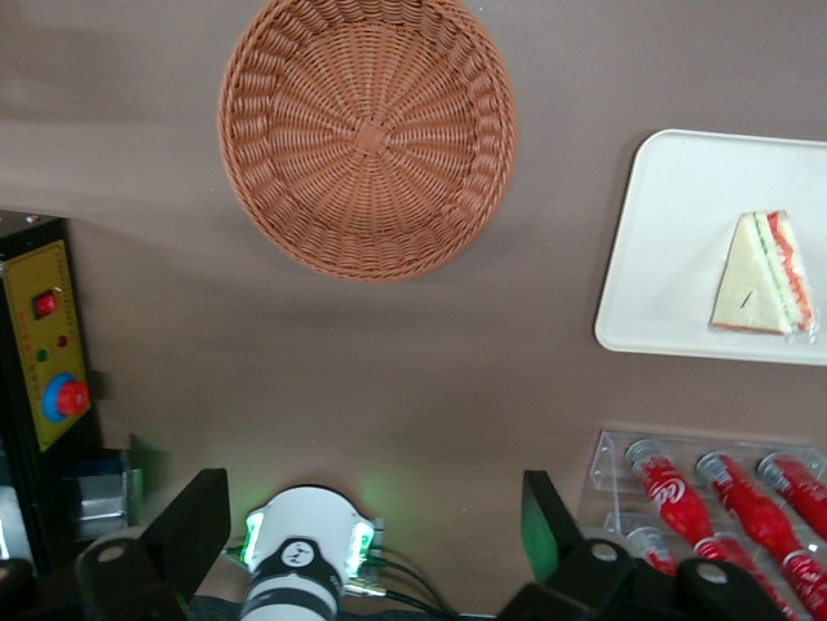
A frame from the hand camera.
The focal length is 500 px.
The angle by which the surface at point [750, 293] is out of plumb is 3°.
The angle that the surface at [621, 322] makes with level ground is 1°.
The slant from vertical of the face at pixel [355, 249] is 42°.
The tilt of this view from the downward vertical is 23°.
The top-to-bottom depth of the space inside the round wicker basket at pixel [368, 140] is 4.7 cm.
